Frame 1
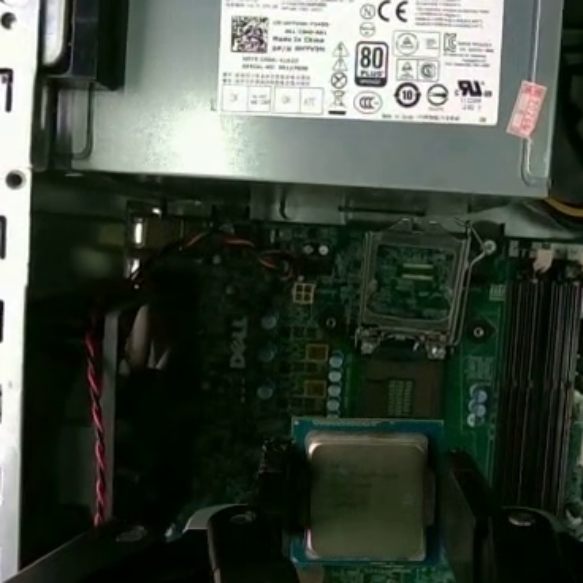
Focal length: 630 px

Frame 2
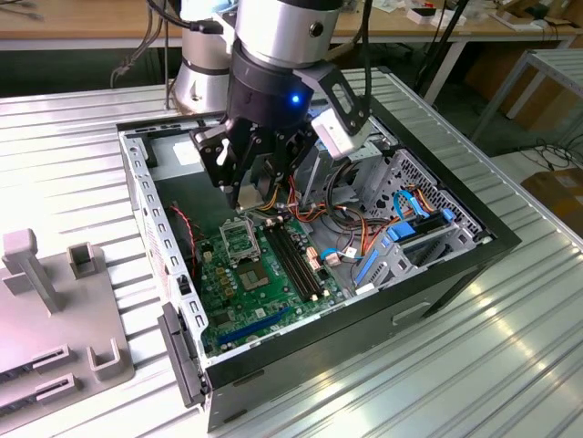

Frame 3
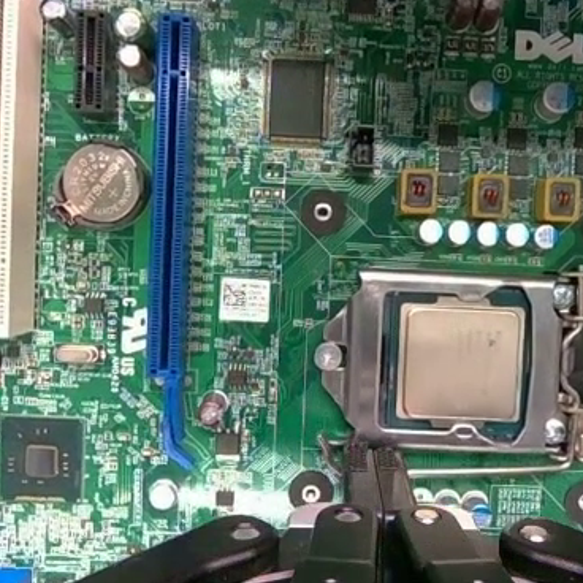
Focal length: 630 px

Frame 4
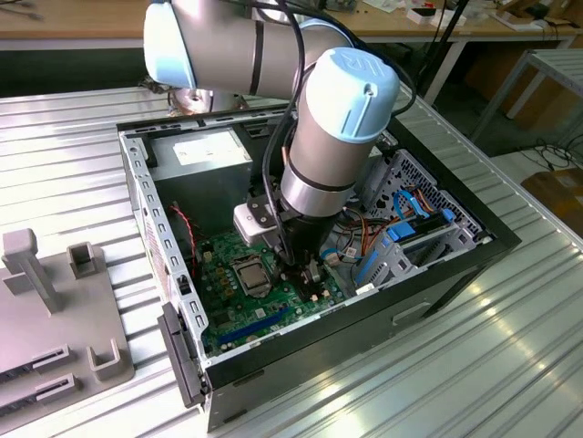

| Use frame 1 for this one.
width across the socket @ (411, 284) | 50 mm. |
